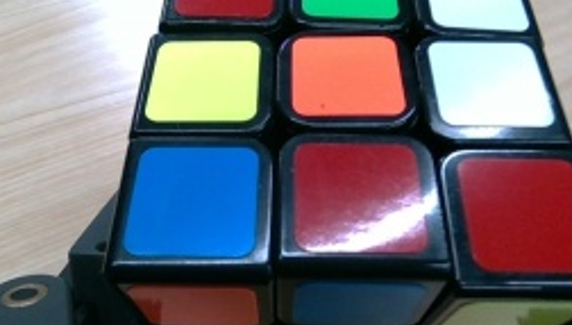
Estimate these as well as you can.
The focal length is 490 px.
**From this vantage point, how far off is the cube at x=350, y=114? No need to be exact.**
65 mm

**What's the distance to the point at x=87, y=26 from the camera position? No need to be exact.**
232 mm

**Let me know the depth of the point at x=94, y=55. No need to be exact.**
219 mm

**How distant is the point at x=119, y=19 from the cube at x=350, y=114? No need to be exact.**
201 mm

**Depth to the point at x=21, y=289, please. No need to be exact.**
69 mm

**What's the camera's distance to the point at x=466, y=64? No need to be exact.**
71 mm

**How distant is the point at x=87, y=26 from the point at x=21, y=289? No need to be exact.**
190 mm

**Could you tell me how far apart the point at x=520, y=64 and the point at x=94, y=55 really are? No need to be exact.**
191 mm

